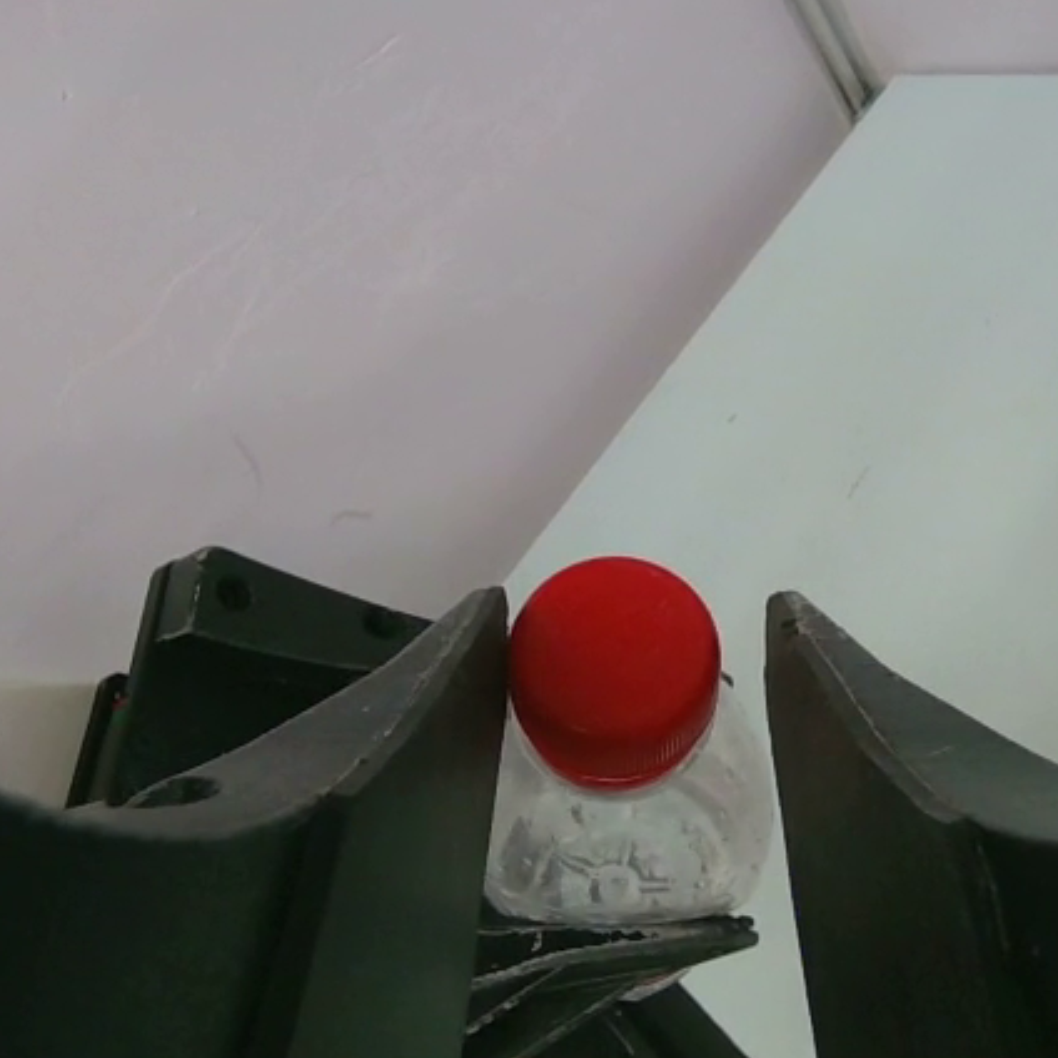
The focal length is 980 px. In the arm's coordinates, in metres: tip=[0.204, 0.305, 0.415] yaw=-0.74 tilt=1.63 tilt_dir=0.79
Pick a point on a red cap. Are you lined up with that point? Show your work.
Red cap: pixel (617, 640)
Where the gripper would land, going straight down: (634, 612)
Error right in the picture ≈ 0.002 m
Error up in the picture ≈ -0.010 m
Picture right, in the arm's axes = (cos(yaw), sin(yaw)) = (cos(-0.74), sin(-0.74)) = (0.738, -0.674)
Picture up, in the arm's axes = (-sin(yaw), cos(yaw)) = (0.674, 0.738)
Move = error right × picture right + error up × picture up = 0.002 × (0.738, -0.674) + (-0.010) × (0.674, 0.738) = (-0.005, -0.009) m
Goal = tip + move = (0.204, 0.305) + (-0.005, -0.009) = (0.199, 0.296) m
Distance to move = √((-0.005)² + (-0.009)²) = 0.010 m
Lined up (within 0.02 m)? 0.010 < 0.02, so yes
